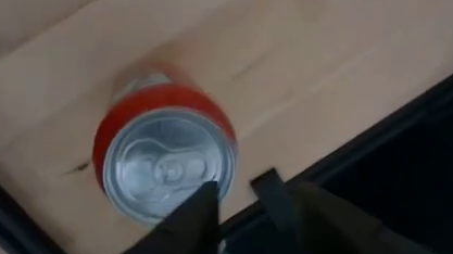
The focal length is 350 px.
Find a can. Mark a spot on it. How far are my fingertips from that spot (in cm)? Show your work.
Where the fingertips would meet: at (252, 199), depth ≈ 11.0 cm
Can: at (165, 140), depth ≈ 14.1 cm
Ahead = object depth − fingertip depth = 14.1 − 11.0 = 3.1 cm
Right of the fingertips ≈ -3.2 cm
Down from the fingertips ≈ -1.8 cm
Total distance = √(ahead² + right² + down²) = √(3.1² + (-3.2)² + (-1.8)²) = 4.8 cm
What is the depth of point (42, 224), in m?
0.274
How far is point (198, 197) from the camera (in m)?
0.093
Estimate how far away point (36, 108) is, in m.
0.244
